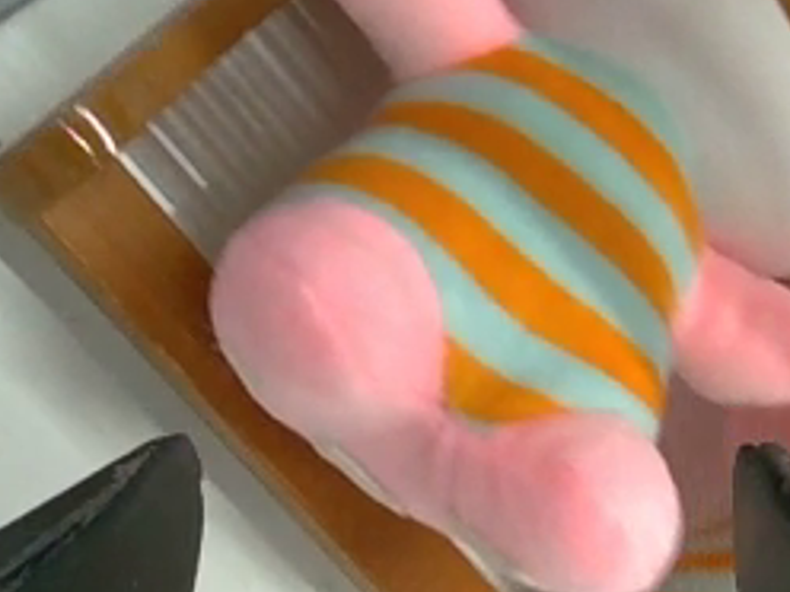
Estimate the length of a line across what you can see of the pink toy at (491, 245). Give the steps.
True span ~ 10.0 cm
Endpoints: (317, 448), (663, 45)
Span in the image = sqrt((663 - 317)**2 + (448 - 45)**2) = 531 px
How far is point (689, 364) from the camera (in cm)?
26.1
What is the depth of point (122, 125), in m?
0.22
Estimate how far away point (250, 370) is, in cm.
20.4
